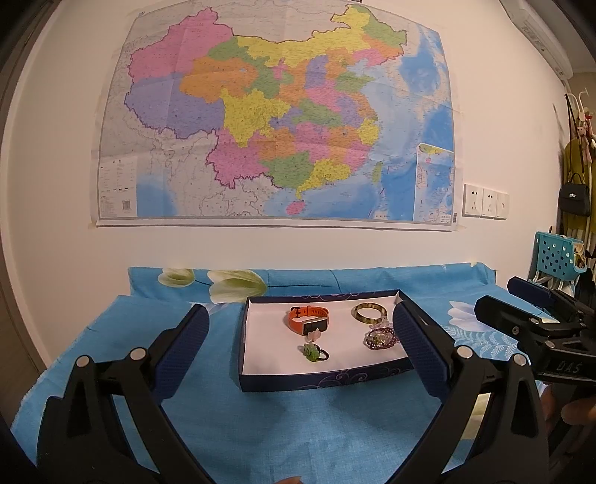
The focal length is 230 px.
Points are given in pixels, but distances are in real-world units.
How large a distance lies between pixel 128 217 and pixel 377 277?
1.911 feet

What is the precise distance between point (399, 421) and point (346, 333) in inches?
6.94

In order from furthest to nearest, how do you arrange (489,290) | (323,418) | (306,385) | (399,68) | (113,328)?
(489,290) > (399,68) > (113,328) > (306,385) > (323,418)

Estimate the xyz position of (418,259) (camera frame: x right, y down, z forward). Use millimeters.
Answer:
(293, 48, 516)

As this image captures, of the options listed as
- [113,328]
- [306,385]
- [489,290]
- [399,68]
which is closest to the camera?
[306,385]

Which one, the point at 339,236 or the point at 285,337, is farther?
the point at 339,236

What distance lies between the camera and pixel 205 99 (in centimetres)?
37.8

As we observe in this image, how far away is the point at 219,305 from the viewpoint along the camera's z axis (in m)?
0.397

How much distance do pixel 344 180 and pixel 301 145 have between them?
0.110 m

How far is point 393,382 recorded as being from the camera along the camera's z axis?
0.230 metres

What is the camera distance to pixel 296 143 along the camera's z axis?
0.422 m

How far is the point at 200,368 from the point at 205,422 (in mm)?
86

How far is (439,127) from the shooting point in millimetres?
445

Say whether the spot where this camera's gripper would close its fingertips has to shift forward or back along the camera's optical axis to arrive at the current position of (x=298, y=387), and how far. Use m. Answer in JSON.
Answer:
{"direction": "forward", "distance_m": 0.093}

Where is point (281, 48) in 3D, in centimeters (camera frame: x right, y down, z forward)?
(-4.0, -41.1, 36.5)

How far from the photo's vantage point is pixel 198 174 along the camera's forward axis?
0.415 metres

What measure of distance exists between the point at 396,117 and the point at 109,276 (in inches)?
31.44

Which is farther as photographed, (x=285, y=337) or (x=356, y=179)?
(x=356, y=179)

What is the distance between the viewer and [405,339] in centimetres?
9.0

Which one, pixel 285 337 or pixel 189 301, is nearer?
pixel 285 337

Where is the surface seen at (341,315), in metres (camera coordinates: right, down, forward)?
(0.074, 0.134, 0.386)

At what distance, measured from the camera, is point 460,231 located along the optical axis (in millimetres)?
517

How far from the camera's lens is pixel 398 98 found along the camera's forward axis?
0.418 m

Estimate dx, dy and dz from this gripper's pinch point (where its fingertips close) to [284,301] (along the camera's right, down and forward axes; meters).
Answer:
(-0.026, 0.074, 0.263)

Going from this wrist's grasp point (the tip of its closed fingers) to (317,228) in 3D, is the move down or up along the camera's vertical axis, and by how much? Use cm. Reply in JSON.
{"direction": "up", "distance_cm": 5.8}

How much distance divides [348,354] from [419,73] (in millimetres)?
634

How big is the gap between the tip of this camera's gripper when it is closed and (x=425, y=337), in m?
0.075
